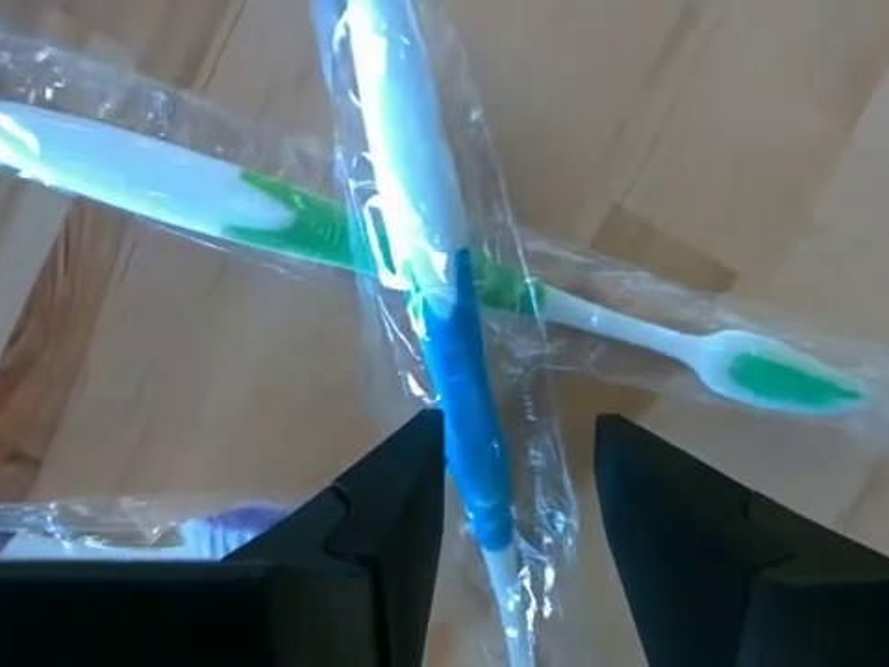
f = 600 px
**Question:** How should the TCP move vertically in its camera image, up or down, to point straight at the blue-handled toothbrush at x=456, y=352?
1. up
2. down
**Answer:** 1.

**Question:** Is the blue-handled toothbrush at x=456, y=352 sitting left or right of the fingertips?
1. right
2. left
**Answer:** 2.

